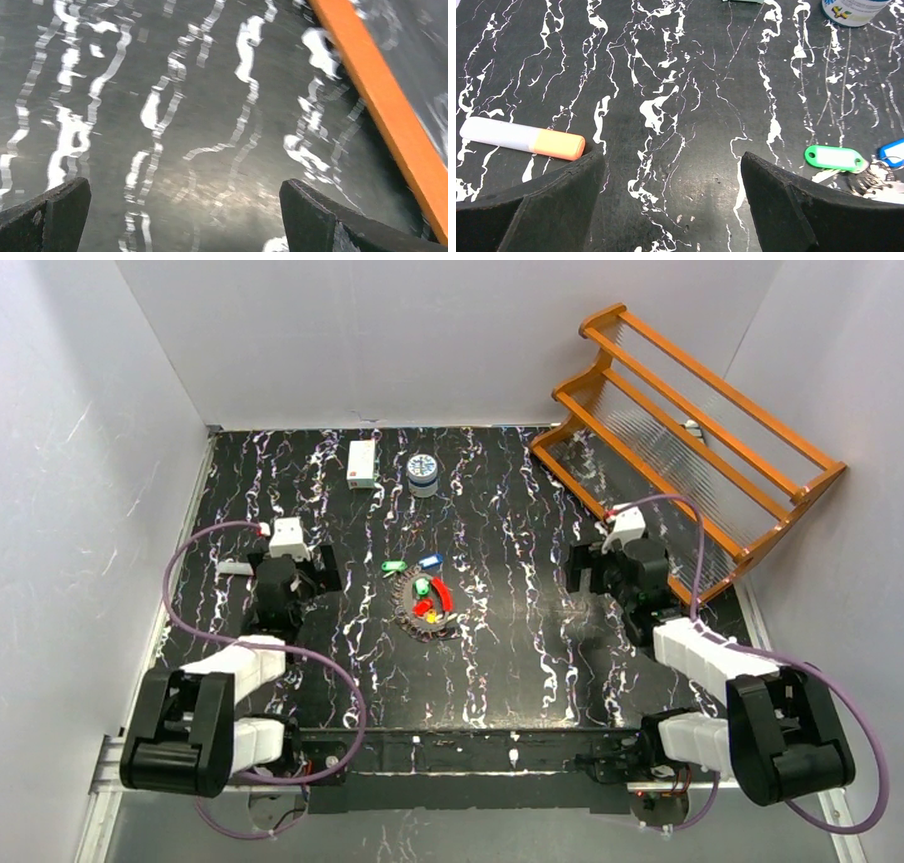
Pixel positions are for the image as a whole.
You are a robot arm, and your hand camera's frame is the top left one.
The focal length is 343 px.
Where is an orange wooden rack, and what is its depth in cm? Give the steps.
Pixel: (387, 102)
Edges: (370, 113), (403, 94)
Apparent size = √((403 - 370)² + (113 - 94)²) = 38 px
Real size ≈ 2.3 cm
Depth = focal length · real size / apparent size = 343 · 2.3 / 38 = 20.8 cm
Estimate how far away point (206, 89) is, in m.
0.240
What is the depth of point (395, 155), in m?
0.203
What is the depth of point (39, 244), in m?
0.101
